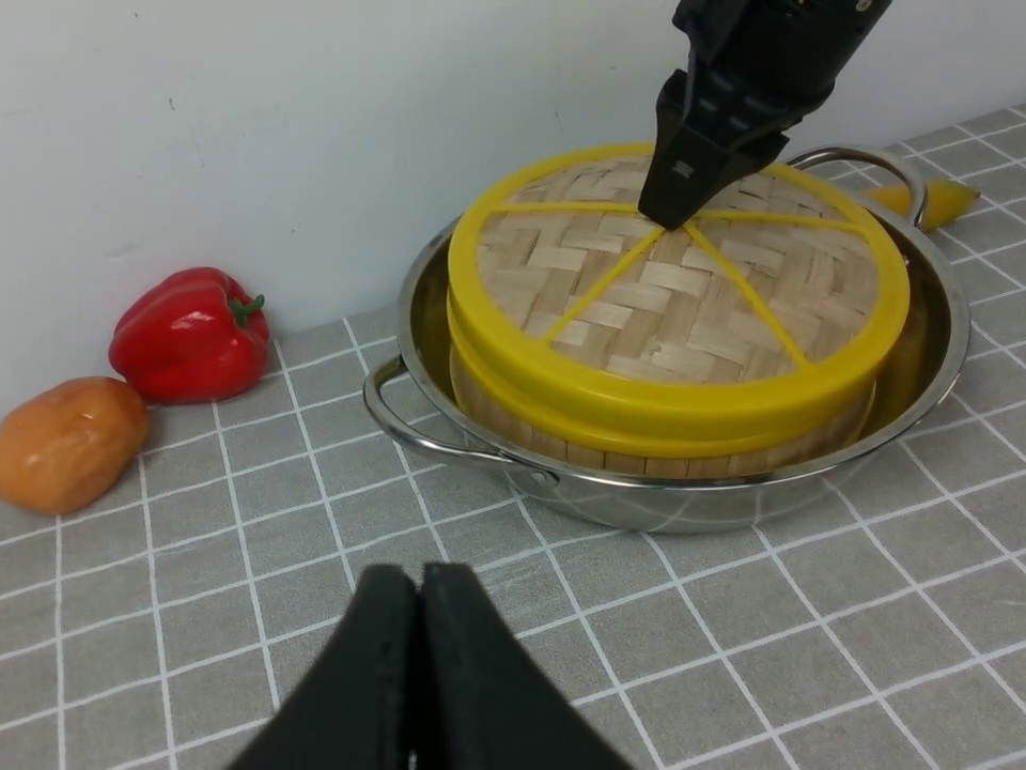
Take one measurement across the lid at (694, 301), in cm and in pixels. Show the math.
Physical size ≈ 20.3 cm
Edge pixels: (450, 286), (905, 314)
Size in pixels = √((905 − 450)² + (314 − 286)²) = 456 px
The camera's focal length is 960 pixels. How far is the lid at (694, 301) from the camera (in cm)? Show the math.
Distance from the camera = focal length × physical size ÷ size in pixels = 960 × 20.3 ÷ 456 = 42.7 cm
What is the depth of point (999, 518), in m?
0.443
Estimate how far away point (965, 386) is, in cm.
50.9
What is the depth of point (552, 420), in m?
0.431
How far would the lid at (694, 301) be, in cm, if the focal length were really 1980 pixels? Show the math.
Distance from the camera = focal length × physical size ÷ size in pixels = 1980 × 20.3 ÷ 456 = 88.1 cm
